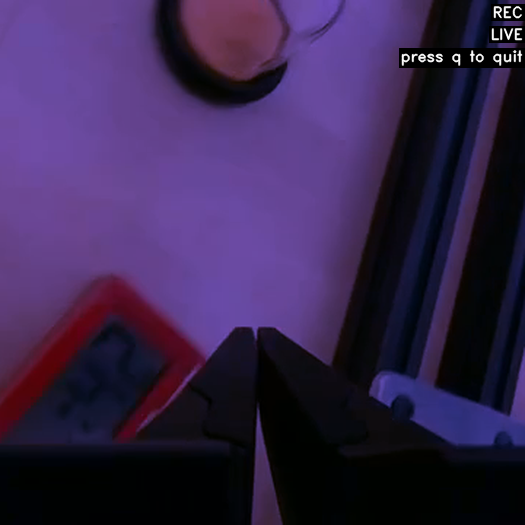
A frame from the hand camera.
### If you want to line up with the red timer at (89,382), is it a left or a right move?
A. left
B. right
A. left

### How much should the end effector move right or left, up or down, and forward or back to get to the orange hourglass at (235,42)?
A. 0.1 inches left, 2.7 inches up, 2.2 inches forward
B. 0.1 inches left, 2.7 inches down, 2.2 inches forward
A. 0.1 inches left, 2.7 inches up, 2.2 inches forward

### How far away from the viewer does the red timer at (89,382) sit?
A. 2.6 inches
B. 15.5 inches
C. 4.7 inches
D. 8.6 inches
C. 4.7 inches

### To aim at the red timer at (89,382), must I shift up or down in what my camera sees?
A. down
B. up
A. down

